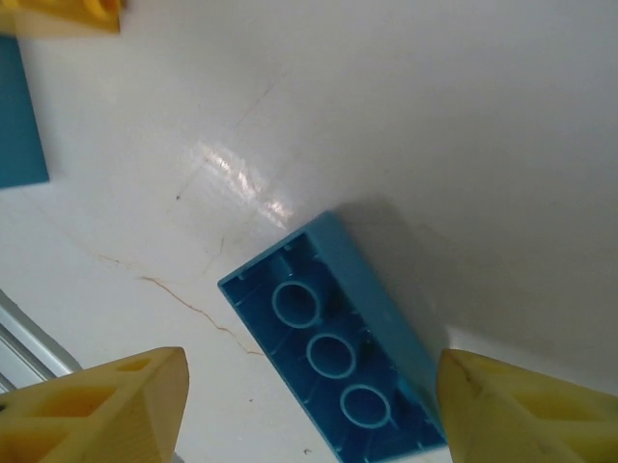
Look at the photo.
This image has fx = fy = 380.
Does pixel (81, 173) or the upside-down blue brick located at (338, 358) sit farther from the camera? -> pixel (81, 173)
Does pixel (71, 257) or pixel (360, 249) sit farther from the camera? -> pixel (71, 257)
Does pixel (375, 365) or pixel (73, 173) sit farther from the camera? -> pixel (73, 173)
